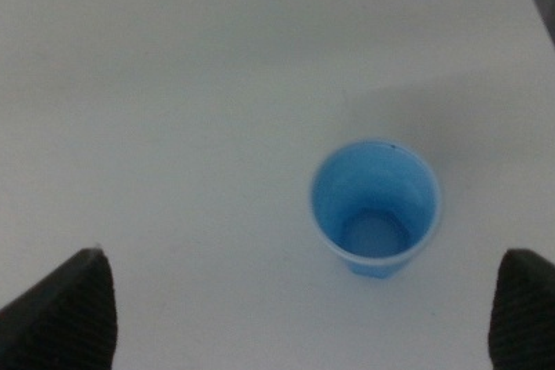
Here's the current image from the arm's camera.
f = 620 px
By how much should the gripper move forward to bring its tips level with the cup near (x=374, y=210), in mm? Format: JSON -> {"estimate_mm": 260}
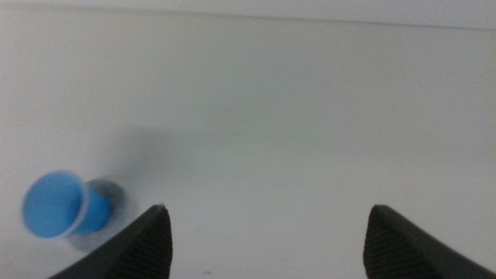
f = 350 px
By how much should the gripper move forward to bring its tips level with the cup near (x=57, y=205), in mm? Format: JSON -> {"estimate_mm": 226}
